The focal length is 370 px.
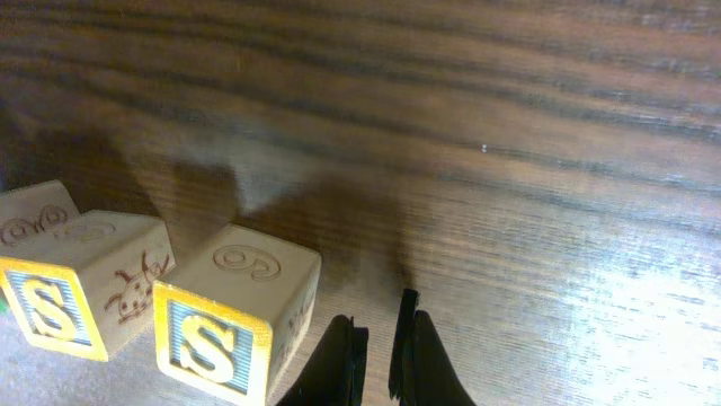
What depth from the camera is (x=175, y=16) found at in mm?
91

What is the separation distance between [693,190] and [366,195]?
0.231ft

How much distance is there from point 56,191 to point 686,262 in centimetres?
17.8

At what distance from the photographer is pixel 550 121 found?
0.08m

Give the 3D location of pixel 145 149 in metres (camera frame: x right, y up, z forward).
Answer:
(-0.063, 0.016, 0.108)

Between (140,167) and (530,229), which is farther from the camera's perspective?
(140,167)

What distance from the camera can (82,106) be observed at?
0.11 meters

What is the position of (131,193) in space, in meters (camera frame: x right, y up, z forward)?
(-0.072, 0.003, 0.116)

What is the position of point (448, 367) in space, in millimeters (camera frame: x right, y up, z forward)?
(16, -29, 65)

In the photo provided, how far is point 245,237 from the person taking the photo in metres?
0.10

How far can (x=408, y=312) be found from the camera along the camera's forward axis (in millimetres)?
94

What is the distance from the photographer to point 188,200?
111 mm

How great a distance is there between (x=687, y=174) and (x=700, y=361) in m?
0.05

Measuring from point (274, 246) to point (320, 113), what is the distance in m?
0.04

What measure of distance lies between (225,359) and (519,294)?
0.244 ft

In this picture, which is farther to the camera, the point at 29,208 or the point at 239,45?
the point at 29,208

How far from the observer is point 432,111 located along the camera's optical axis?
0.08 m

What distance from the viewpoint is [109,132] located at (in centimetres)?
10.9

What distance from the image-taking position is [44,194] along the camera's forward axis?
117 mm
